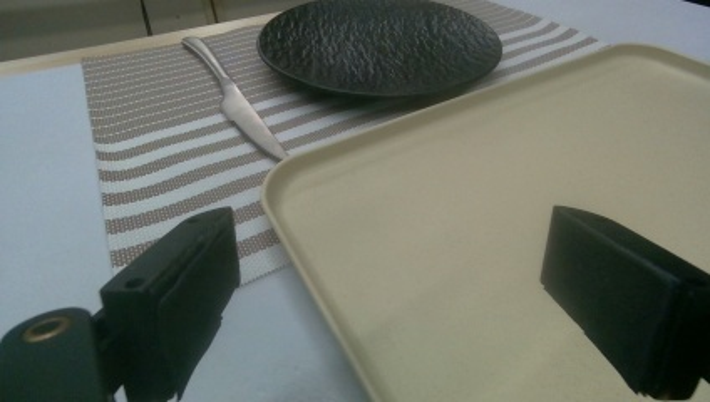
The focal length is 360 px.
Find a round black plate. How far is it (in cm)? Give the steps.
Position in the image: (370, 47)
Endpoints: (258, 48), (501, 48)
Size in pixels = 501 - 258 = 243 px
Real size ~ 20.1 cm
Depth = focal length * real size / size in pixels = 360 * 20.1 / 243 = 29.8 cm
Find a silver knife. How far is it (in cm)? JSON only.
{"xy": [238, 111], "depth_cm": 27.0}
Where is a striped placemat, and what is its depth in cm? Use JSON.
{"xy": [181, 166], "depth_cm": 22.6}
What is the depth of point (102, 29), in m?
1.038
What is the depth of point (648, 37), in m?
0.374
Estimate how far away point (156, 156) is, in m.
0.233
